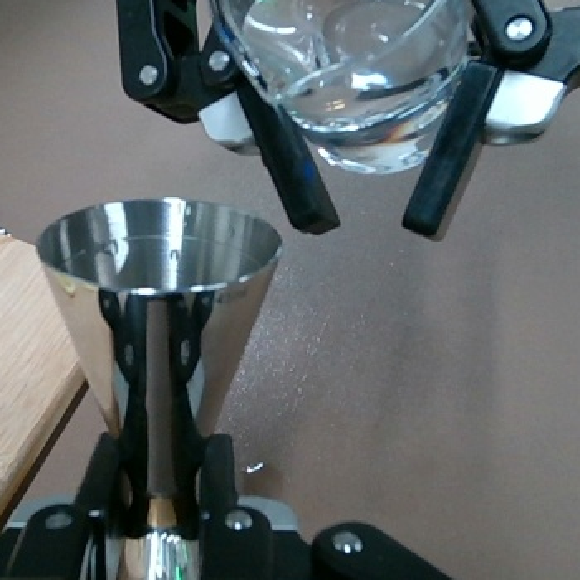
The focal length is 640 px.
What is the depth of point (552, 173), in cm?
41.1
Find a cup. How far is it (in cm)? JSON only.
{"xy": [340, 2], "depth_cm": 14.8}
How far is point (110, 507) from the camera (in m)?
0.130
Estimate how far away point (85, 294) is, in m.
0.110
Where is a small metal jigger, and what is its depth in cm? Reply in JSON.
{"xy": [159, 328], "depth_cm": 10.9}
